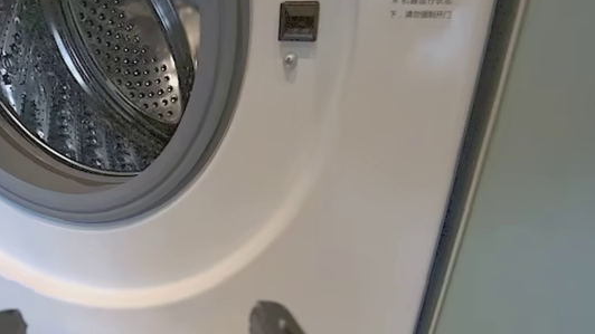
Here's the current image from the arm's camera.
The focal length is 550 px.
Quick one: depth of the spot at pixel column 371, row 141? 34.0 cm
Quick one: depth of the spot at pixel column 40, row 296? 47.8 cm
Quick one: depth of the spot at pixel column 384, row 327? 39.2 cm
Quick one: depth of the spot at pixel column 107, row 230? 44.6 cm
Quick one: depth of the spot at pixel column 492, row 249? 35.1 cm
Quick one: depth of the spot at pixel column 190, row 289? 42.8 cm
